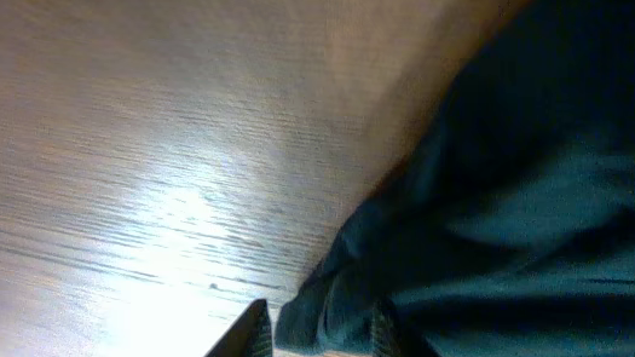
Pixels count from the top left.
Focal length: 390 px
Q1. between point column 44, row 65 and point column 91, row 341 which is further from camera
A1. point column 91, row 341

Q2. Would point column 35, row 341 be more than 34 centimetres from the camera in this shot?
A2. no

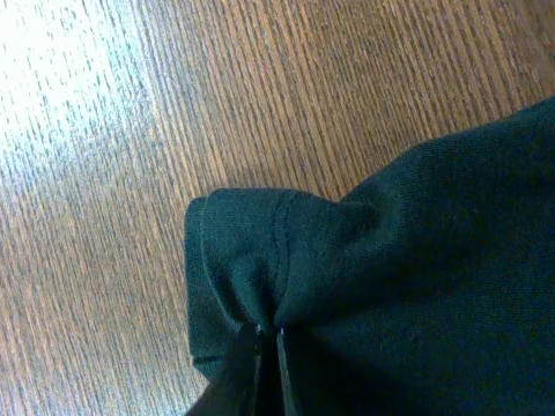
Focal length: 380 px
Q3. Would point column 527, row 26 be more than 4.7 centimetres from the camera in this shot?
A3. yes

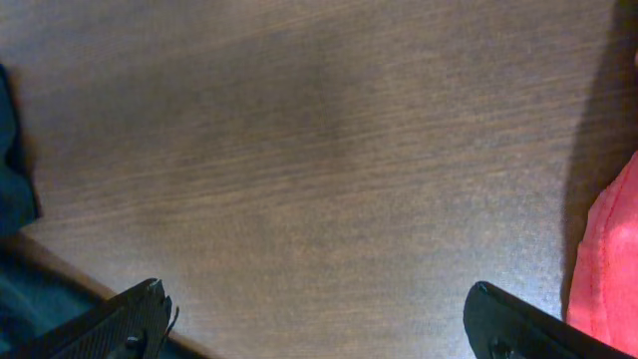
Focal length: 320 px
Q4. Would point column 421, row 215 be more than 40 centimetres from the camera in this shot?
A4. no

